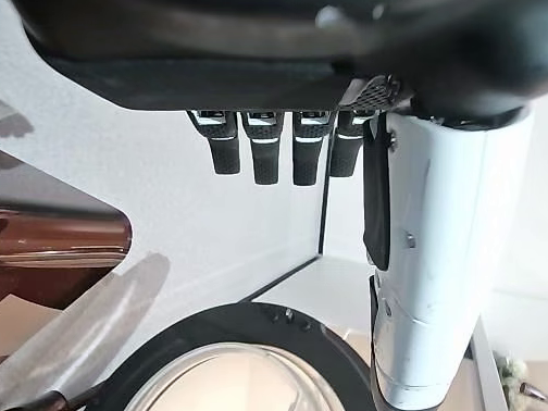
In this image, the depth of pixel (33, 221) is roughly 27 cm.
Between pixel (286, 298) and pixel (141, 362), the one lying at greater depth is pixel (286, 298).
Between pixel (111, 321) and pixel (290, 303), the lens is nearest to pixel (111, 321).
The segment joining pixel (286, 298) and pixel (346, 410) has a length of 84 cm.
